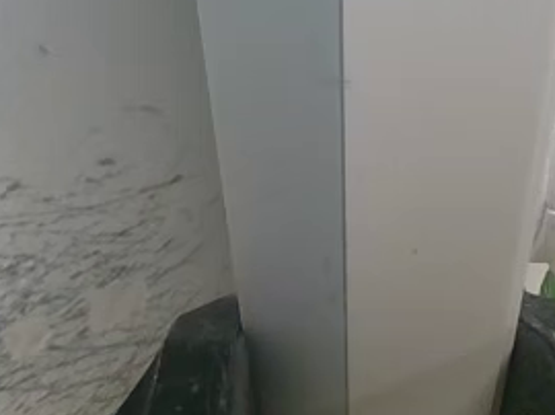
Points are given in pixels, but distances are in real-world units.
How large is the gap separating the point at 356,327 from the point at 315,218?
12 mm

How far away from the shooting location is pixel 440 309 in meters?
0.076

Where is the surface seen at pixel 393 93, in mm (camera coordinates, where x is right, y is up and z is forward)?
(9, 9, 67)

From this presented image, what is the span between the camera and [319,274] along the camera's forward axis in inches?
2.96

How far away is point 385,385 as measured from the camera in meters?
0.081

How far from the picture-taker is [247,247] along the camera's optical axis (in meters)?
0.077

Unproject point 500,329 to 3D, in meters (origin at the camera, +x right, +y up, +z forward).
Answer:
(0.022, -0.012, 0.078)

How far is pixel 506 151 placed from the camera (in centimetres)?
6.9

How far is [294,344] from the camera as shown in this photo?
0.080 meters

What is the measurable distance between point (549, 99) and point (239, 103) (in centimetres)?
2.6

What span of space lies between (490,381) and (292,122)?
3.4 centimetres

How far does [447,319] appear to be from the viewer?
77 mm

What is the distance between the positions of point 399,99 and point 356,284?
0.71 inches

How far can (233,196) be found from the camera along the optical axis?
0.074m

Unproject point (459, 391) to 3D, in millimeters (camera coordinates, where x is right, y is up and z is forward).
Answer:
(19, -19, 82)

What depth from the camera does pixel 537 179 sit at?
2.79 inches
